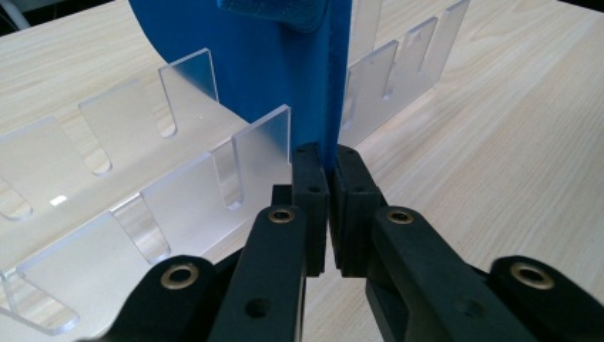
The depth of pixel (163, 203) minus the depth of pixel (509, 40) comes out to -17.3 centimetres.
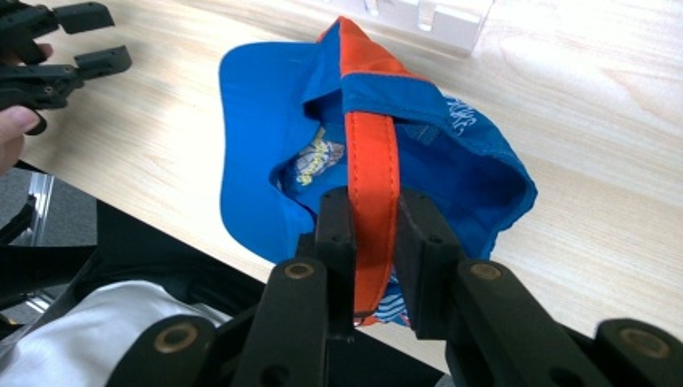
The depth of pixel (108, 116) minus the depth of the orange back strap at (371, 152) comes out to 24.3 centimetres.
